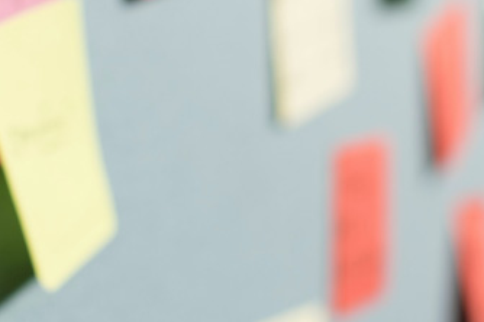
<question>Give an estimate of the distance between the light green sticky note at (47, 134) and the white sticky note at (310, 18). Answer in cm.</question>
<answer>15.5 centimeters</answer>
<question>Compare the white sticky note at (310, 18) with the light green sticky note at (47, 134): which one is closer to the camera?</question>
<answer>the light green sticky note</answer>
